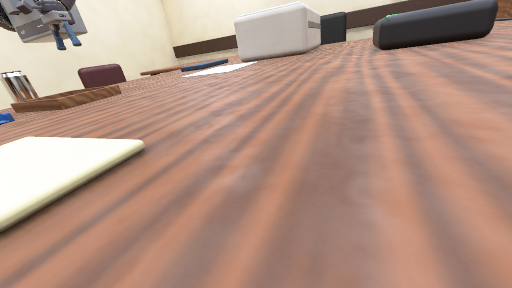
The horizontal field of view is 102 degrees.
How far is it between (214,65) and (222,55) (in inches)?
100.81

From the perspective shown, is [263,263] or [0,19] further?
[0,19]

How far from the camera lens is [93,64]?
2.70m

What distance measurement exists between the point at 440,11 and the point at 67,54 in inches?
132.33

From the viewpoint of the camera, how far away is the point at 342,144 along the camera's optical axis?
6.15 inches

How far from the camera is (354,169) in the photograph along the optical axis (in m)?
0.13

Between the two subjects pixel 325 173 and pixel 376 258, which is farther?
pixel 325 173

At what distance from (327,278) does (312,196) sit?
0.04 meters

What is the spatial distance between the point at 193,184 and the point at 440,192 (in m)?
0.13

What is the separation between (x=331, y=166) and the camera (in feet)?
0.43

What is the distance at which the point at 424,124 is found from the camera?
0.543 feet

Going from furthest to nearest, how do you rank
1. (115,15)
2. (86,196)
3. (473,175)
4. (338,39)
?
(115,15) → (338,39) → (86,196) → (473,175)

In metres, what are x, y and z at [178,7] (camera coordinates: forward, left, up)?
(3.577, 1.321, 2.327)

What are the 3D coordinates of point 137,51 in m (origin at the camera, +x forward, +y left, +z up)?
(3.264, 1.843, 1.439)

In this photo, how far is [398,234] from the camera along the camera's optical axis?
0.272 feet

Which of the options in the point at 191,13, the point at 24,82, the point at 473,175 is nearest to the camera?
the point at 473,175

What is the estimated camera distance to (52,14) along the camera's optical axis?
64.1 cm

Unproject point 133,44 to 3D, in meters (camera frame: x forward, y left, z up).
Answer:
(3.200, 1.868, 1.517)

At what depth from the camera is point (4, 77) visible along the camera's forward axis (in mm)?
687

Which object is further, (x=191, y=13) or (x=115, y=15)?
(x=191, y=13)

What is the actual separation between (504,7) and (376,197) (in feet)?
11.35

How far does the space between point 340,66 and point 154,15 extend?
13.389 ft

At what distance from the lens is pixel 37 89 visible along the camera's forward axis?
221.9 centimetres
